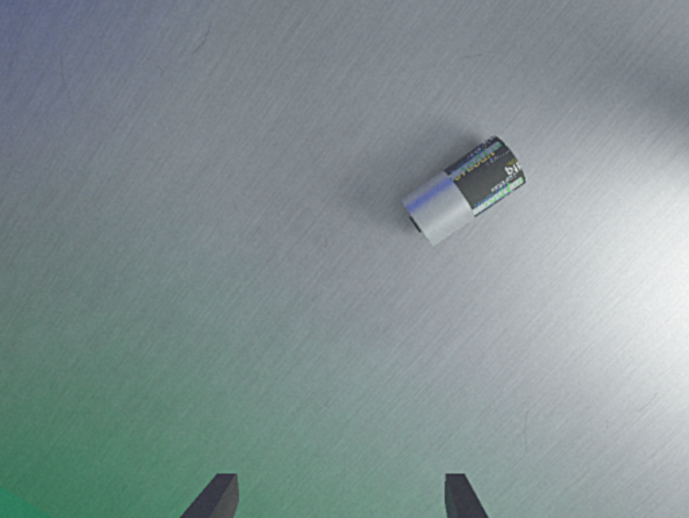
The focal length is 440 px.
[request] is the spot at pixel x=29, y=110 behind the battery at pixel x=465, y=190 depth-wise
(yes/no)
[reply] Yes
[request] Seen from the camera, which is farther off, the spot at pixel x=142, y=85 or the spot at pixel x=23, y=375?
[reply] spot at pixel x=23, y=375
[request] Between the spot at pixel x=634, y=448 and the spot at pixel x=627, y=46, what's closest to the camera?
[reply] spot at pixel x=627, y=46
